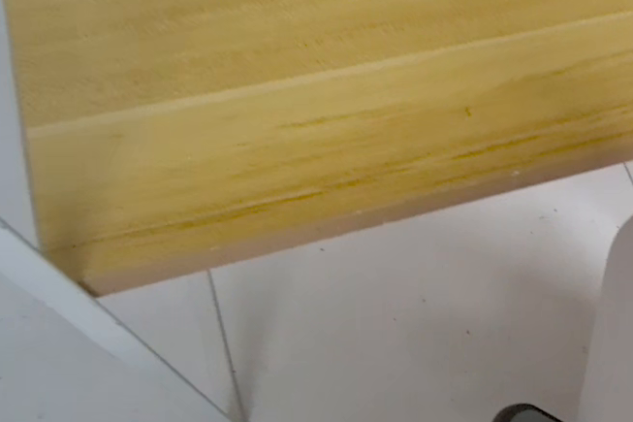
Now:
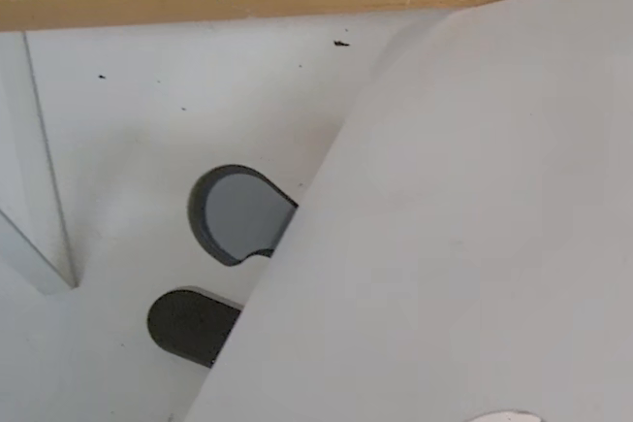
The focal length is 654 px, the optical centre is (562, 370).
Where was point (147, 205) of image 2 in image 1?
[296, 347]
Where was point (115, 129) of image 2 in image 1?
[267, 284]
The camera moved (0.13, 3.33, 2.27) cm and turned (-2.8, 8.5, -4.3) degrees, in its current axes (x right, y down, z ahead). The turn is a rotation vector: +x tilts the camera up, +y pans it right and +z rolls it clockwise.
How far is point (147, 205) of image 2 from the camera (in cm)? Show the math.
Match in image 1: (296, 347)
Lens distortion: small, but non-square pixels can throw off triangulation
Estimated depth: about 32.2 cm
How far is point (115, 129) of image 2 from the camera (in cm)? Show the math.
Match in image 1: (267, 284)
Lens distortion: small, but non-square pixels can throw off triangulation
Estimated depth: about 32.8 cm
